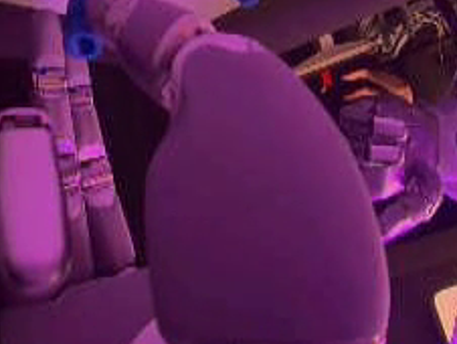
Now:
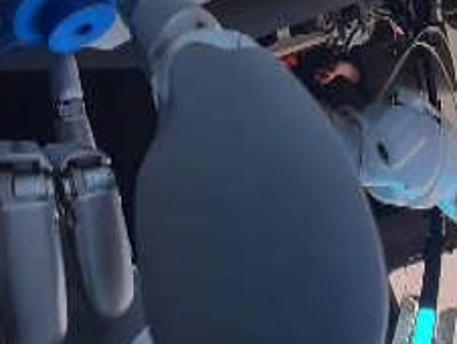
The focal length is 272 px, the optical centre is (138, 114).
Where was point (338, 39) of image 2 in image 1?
[383, 46]
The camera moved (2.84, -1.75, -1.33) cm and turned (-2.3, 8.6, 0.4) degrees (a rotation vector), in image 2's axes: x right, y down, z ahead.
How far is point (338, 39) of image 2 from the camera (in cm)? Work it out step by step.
In image 1: (383, 46)
Lens distortion: too large to triangulate
Estimated depth ~ 114.6 cm
